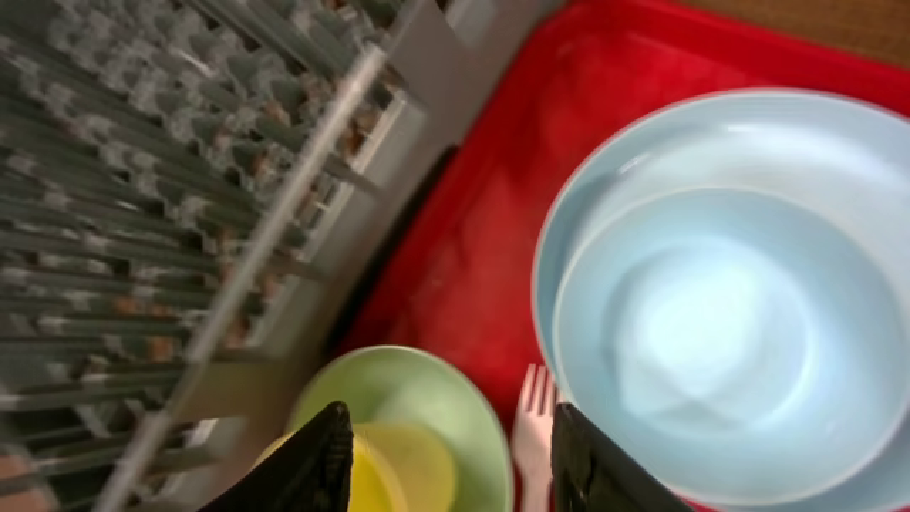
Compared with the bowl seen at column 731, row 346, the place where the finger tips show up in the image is lower.
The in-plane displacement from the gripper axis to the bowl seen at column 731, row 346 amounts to 13 centimeters right and 5 centimeters down.
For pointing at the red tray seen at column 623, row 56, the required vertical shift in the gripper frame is up.
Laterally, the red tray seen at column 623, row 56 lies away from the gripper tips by 10 centimeters right.
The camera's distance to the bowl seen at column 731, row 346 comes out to 21 centimeters.
